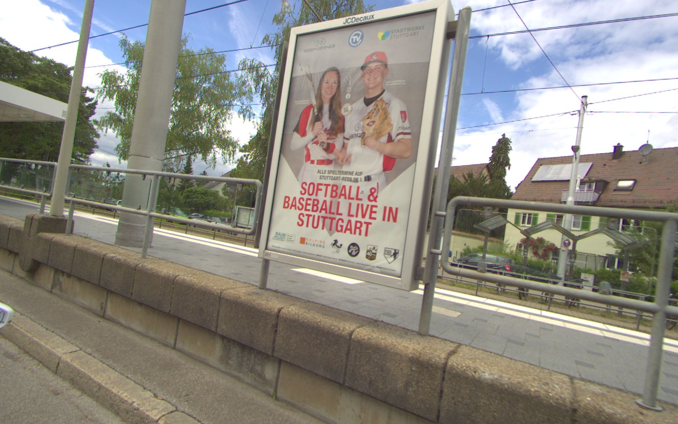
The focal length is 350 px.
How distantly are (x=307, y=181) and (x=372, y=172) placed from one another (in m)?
0.55

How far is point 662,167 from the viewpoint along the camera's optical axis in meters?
27.6

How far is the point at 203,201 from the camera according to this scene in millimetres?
49280

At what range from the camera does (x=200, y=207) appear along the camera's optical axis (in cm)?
4963

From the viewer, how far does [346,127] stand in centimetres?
254

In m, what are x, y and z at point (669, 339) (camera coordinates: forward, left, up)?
(8.45, -7.98, -2.75)

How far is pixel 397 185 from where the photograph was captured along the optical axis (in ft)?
7.75

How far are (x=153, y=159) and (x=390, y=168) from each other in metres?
3.43

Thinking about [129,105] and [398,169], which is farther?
[129,105]

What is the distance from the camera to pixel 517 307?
390 inches

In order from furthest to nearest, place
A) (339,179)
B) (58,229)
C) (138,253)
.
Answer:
(58,229), (138,253), (339,179)

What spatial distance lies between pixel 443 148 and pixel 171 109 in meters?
3.95

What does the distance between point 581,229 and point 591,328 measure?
2487 cm

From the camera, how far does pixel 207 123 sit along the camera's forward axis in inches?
1107

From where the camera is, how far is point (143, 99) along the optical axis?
4337 millimetres

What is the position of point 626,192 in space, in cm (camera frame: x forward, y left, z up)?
(2787, -2285, 224)

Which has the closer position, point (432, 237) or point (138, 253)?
point (432, 237)

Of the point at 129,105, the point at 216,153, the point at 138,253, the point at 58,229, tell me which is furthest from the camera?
the point at 216,153

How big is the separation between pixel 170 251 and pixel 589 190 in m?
33.3

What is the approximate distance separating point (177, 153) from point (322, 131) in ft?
89.3

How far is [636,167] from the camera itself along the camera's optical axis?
95.8 feet

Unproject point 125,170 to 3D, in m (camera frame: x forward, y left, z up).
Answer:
(4.28, 2.64, 0.60)
